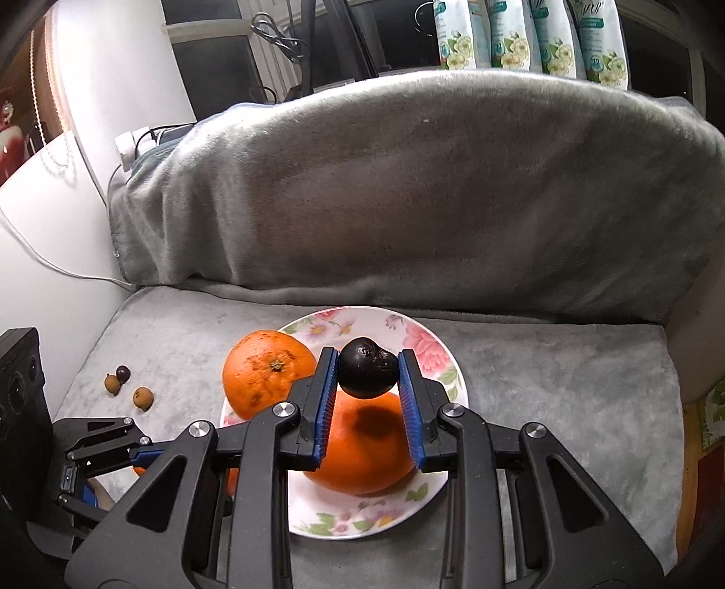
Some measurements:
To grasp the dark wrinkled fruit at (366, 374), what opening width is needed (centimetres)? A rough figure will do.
3cm.
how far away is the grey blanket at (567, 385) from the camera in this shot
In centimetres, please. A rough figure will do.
16cm.
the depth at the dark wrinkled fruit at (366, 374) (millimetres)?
110mm.
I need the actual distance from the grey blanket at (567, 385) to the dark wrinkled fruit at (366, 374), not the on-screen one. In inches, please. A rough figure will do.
6in.
